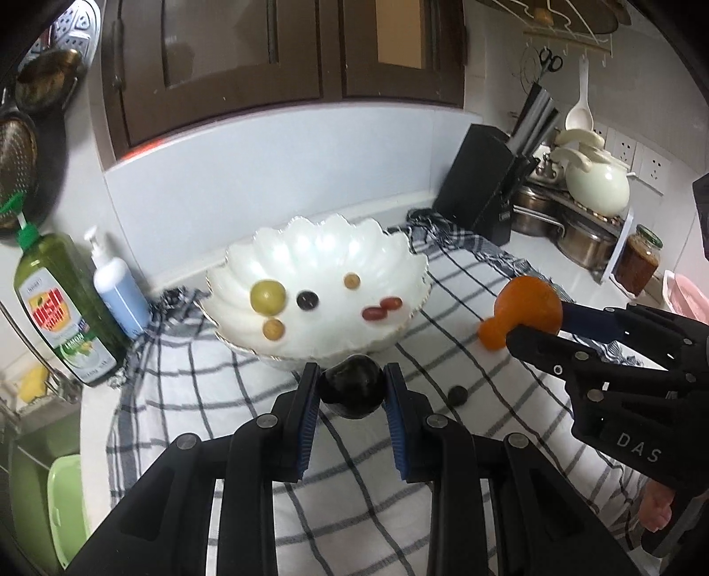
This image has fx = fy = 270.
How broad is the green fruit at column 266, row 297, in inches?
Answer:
About 1.8 inches.
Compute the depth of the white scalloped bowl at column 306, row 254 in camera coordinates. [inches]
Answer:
About 16.8 inches.
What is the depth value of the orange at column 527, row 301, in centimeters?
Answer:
About 12.4 centimeters.
